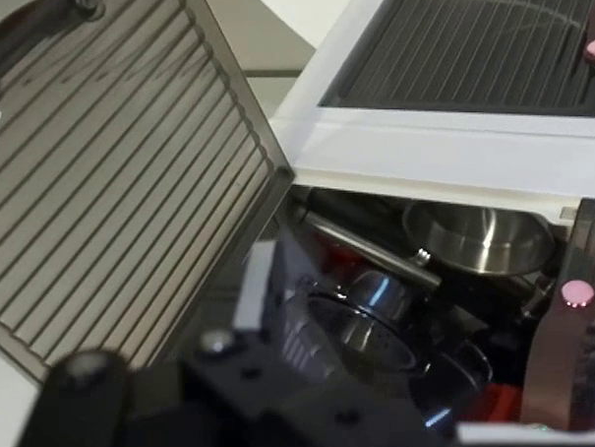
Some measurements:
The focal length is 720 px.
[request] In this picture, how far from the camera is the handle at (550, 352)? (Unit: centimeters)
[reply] Depth: 32.0 cm.
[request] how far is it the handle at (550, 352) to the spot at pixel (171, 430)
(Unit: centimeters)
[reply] approx 24.6 cm
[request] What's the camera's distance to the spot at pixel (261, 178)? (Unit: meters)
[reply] Roughly 0.477 m.
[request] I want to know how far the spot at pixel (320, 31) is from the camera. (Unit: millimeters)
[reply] I'd estimate 822 mm.
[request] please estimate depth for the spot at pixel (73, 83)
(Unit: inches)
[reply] It's about 13.7 in away.
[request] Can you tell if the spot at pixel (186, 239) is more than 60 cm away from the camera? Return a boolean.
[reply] false
